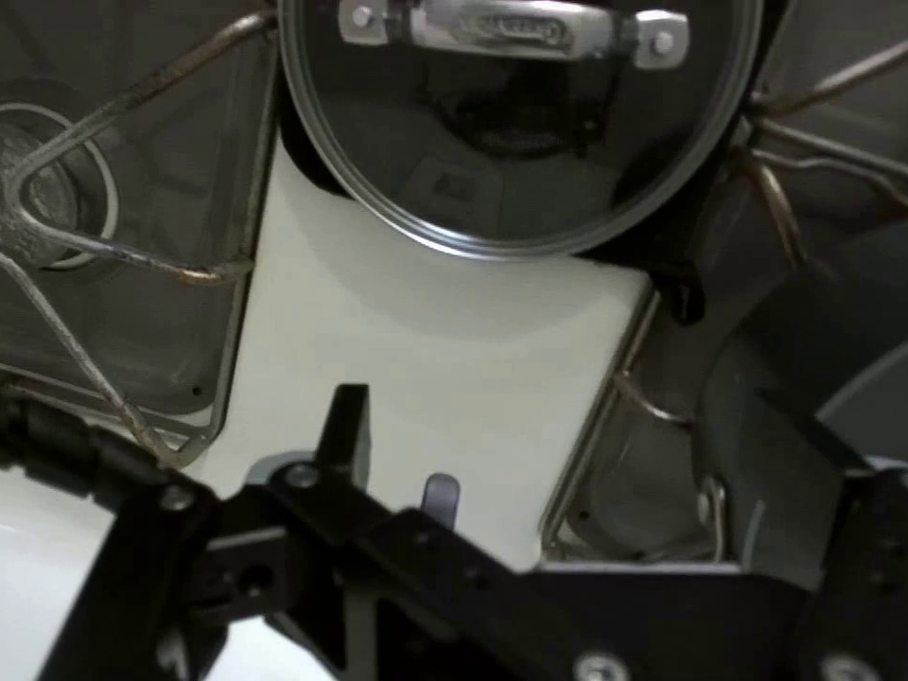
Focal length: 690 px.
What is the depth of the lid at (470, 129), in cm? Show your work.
Actual size ≈ 15.9 cm
Opposite edges: (307, 129), (726, 129)
Size in the image = 726 - 307 = 419 px
Depth = focal length · actual size / size in the image = 690 · 15.9 / 419 = 26.2 cm
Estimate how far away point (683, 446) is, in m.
0.327
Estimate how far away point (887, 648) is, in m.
0.072
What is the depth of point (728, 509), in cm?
21.7
